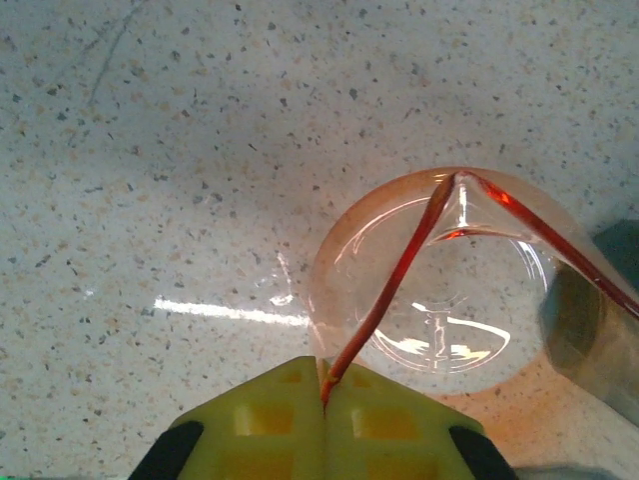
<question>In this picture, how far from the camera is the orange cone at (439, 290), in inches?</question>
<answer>7.5in or so.</answer>
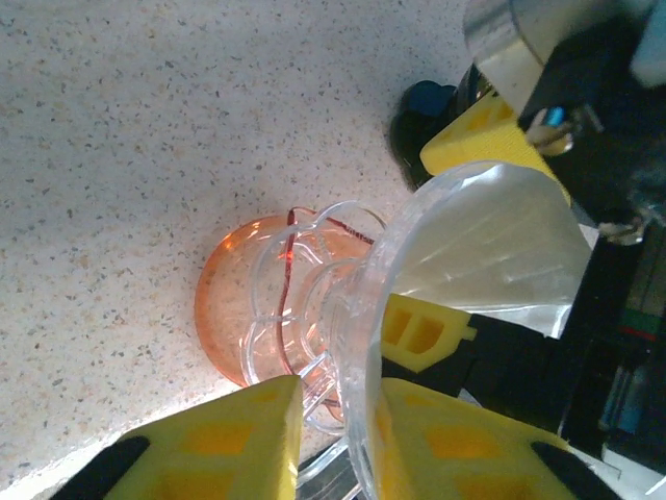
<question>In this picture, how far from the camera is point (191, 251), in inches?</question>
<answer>9.0in or so.</answer>
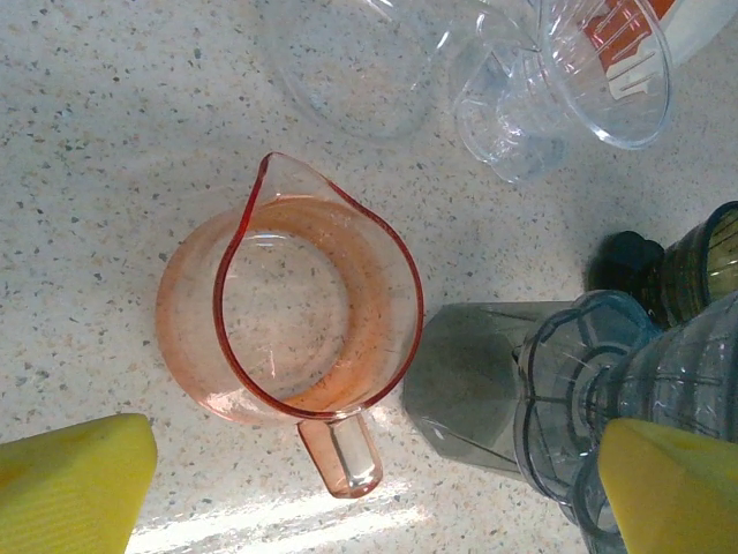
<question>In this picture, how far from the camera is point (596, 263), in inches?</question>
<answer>13.2in or so.</answer>
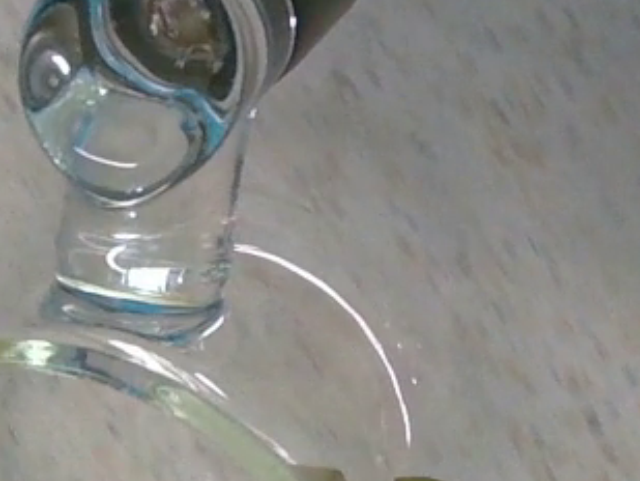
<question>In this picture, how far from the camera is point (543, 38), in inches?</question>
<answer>7.0in or so.</answer>
